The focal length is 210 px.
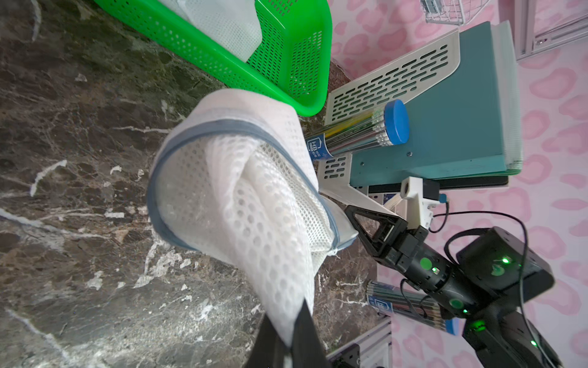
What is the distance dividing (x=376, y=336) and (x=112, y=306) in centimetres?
67.5

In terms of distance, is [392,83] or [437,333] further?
[437,333]

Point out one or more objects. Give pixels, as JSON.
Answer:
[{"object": "mesh", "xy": [235, 191]}]

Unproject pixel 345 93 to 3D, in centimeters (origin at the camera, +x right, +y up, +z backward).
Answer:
(14.5, 20.8, -51.0)

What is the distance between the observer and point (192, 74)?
1.047ft

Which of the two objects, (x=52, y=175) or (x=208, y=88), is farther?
(x=208, y=88)

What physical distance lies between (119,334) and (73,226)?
5.01 inches

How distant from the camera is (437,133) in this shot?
0.328m

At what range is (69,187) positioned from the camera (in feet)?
0.728

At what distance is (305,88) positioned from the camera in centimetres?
40.1

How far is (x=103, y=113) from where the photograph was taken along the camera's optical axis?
9.66 inches

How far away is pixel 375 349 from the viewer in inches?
23.96

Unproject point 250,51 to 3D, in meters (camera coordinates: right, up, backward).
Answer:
(-0.062, 0.209, -0.348)

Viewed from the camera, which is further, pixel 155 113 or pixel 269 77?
pixel 269 77

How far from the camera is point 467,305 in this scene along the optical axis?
0.854 feet

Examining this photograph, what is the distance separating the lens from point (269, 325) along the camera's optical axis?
66 millimetres

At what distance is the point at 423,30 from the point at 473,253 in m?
0.528

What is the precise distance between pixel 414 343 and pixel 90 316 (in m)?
0.808
